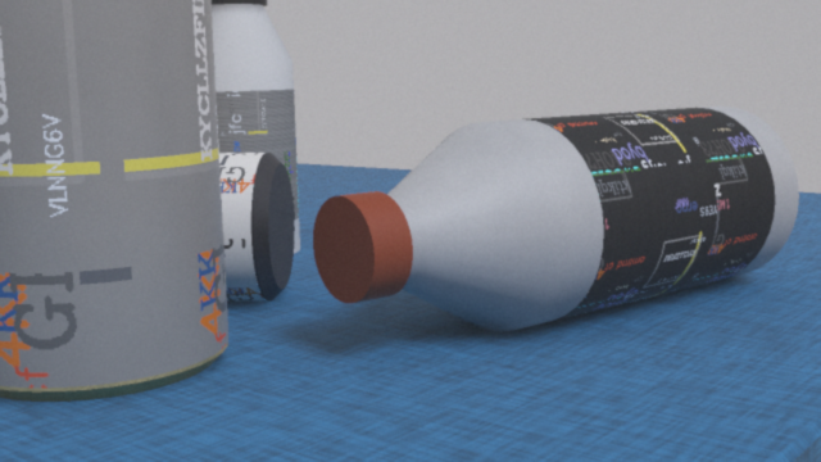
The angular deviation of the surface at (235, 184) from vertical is 42°.
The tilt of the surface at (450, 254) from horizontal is 82°.
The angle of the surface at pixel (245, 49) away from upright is 26°.
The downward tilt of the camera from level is 9°.
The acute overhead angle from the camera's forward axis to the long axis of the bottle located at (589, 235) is 52°.
